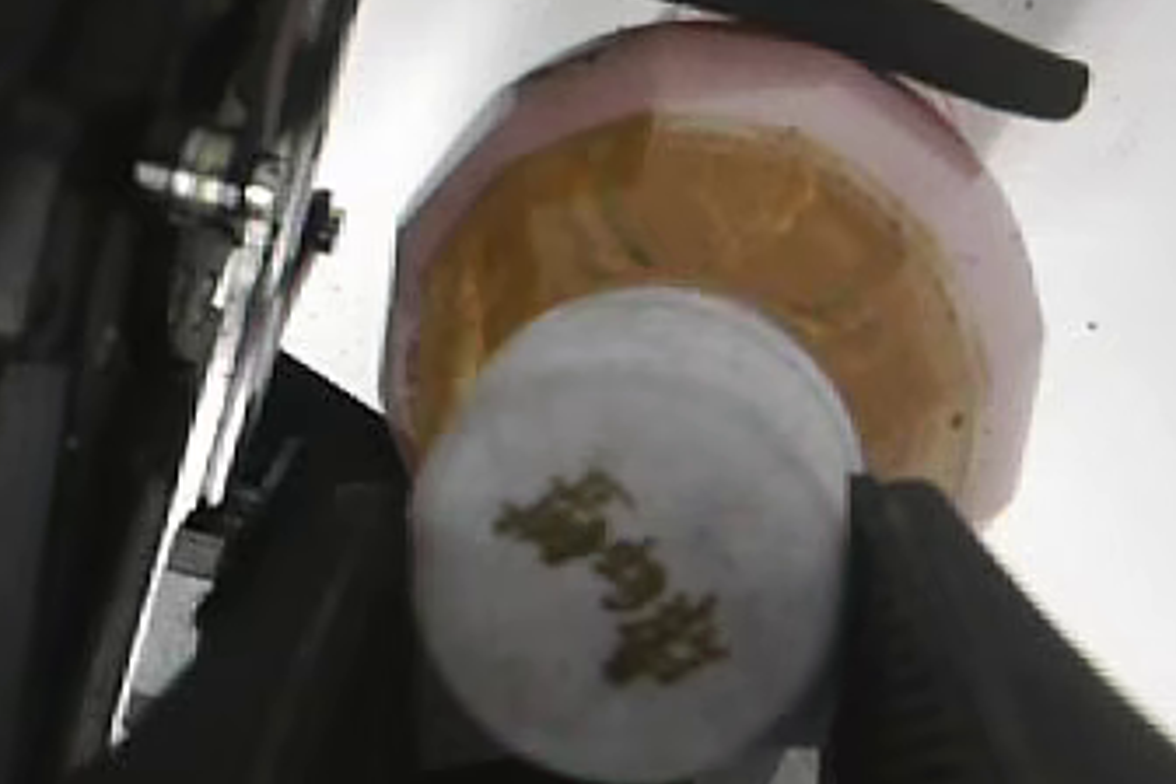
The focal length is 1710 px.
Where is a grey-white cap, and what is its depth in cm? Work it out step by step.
Pixel: (631, 495)
Endpoints: (595, 777), (663, 288)
Size in the image = sqrt((663 - 595)^2 + (777 - 288)^2) = 494 px
Real size: about 3.3 cm
Distance from the camera = focal length * real size / size in the image = 1710 * 3.3 / 494 = 11.4 cm
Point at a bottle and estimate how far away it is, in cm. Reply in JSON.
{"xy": [631, 260], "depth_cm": 14.2}
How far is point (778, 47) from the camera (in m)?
0.160
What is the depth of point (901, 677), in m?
0.095
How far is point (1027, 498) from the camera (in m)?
0.328
